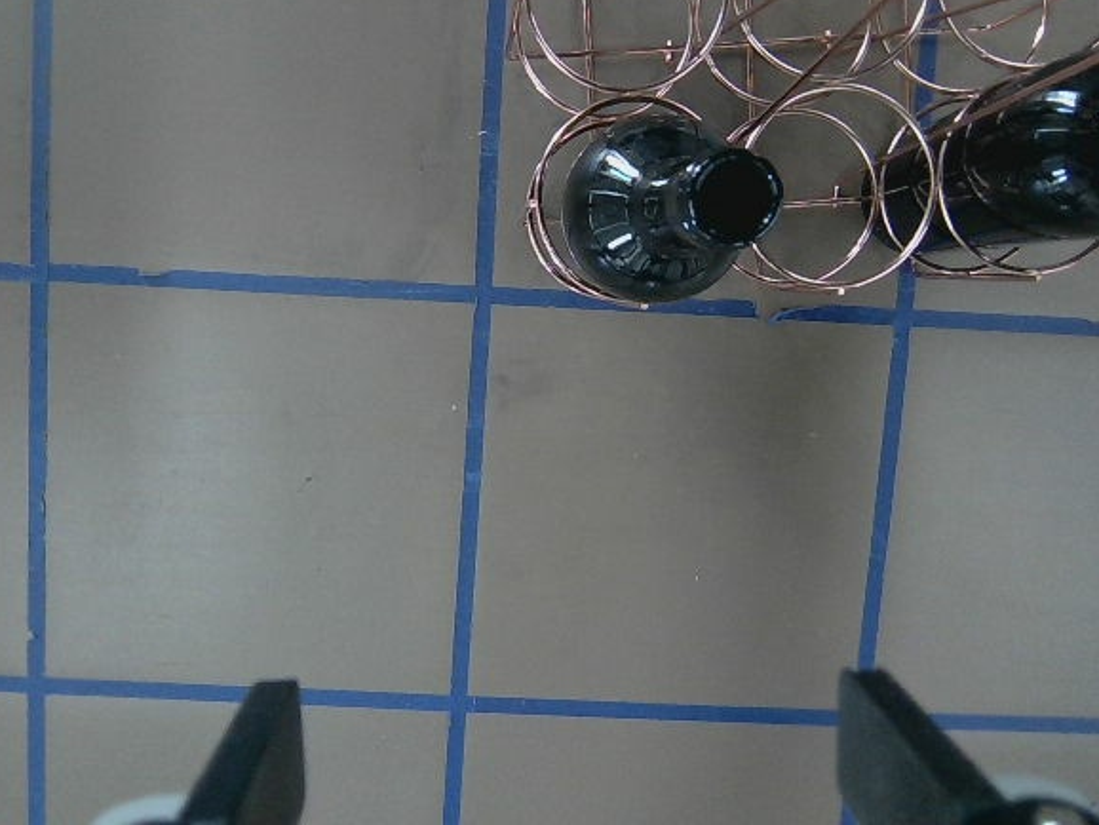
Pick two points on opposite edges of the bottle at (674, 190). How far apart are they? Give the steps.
Real size ≈ 6.8 cm
Endpoints: (618, 296), (706, 132)
Apparent size = √((706 − 618)² + (296 − 132)²) = 186 px
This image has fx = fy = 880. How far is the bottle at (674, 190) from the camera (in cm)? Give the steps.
Distance from the camera = focal length × real size ÷ apparent size = 880 × 6.8 ÷ 186 = 32.2 cm
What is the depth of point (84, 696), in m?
0.508
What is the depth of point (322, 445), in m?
0.496
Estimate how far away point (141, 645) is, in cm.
50.6
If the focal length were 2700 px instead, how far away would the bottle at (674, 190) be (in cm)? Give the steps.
Distance from the camera = focal length × real size ÷ apparent size = 2700 × 6.8 ÷ 186 = 98.7 cm
